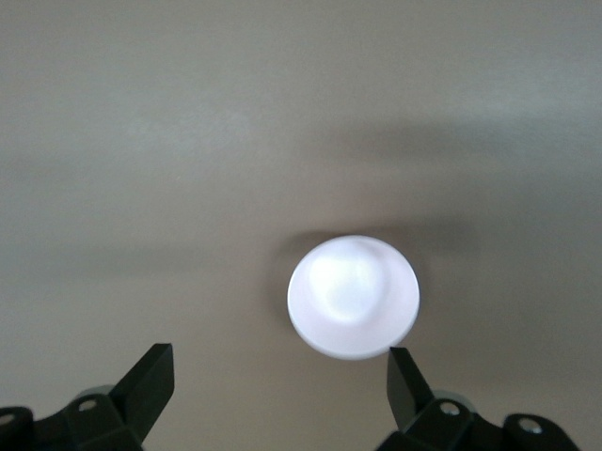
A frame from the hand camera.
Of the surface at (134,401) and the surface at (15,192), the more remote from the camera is the surface at (15,192).
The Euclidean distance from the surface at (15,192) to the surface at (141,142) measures 140 millimetres.
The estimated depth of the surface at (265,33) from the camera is 318 millimetres.
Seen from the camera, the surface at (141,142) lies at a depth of 343 millimetres.
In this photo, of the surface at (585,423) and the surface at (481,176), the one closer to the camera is the surface at (481,176).
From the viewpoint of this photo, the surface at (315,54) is 321 millimetres away.
